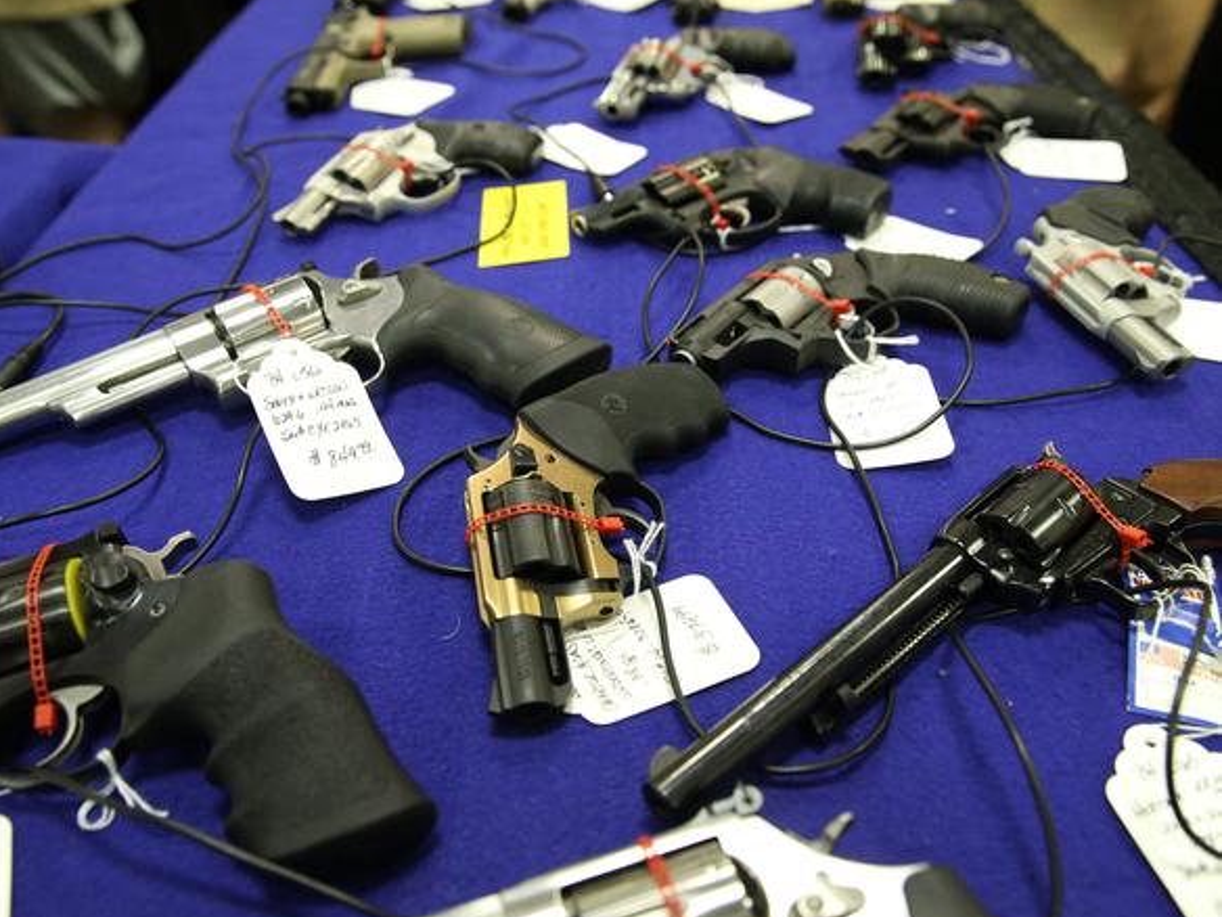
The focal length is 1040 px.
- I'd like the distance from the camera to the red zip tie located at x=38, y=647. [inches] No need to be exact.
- 14 inches
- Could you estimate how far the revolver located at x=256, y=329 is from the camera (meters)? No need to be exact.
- 0.47 meters
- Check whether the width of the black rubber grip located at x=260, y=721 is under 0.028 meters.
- no
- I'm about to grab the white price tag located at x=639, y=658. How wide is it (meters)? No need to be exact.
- 0.04 meters
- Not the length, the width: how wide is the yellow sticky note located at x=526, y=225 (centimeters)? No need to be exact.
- 5 centimeters
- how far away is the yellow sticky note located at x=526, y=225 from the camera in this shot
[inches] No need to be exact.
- 23 inches
